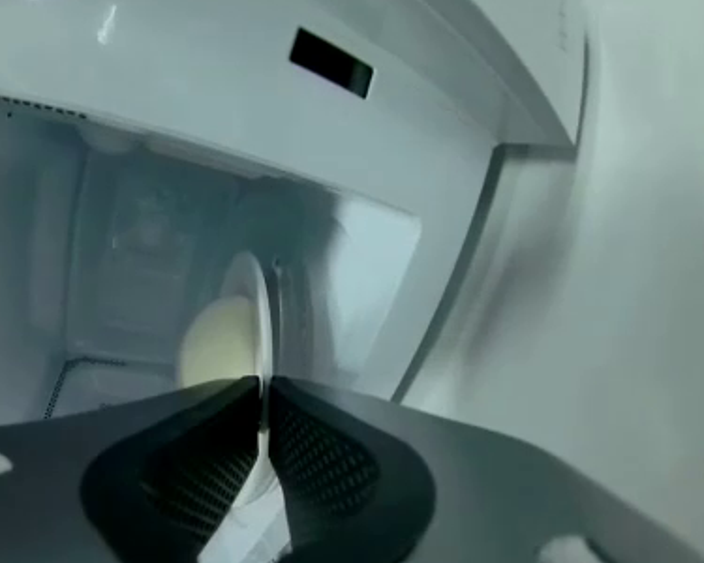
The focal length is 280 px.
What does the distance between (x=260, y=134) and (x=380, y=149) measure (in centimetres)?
3.6

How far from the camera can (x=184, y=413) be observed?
0.238ft

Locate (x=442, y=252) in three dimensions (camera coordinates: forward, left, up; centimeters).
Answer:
(11.2, -3.5, 1.1)

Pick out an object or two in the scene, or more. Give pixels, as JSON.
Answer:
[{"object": "white plate", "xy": [250, 310]}]

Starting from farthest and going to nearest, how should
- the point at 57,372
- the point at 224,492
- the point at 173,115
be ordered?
the point at 57,372, the point at 224,492, the point at 173,115

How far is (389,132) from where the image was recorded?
7.7 centimetres

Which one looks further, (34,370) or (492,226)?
(34,370)

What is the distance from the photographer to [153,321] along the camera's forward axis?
11.99 inches

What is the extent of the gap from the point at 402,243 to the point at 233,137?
0.070m

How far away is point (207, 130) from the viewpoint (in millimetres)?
52

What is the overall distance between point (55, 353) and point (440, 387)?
1.248 ft

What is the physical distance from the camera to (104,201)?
0.217 meters

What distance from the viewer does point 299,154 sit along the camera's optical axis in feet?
0.218

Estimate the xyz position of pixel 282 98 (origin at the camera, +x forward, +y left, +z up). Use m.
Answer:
(0.058, 0.015, 0.044)

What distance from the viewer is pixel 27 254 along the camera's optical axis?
0.469 ft

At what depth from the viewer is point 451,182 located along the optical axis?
9.9cm

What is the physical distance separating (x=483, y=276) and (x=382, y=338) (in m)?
0.056
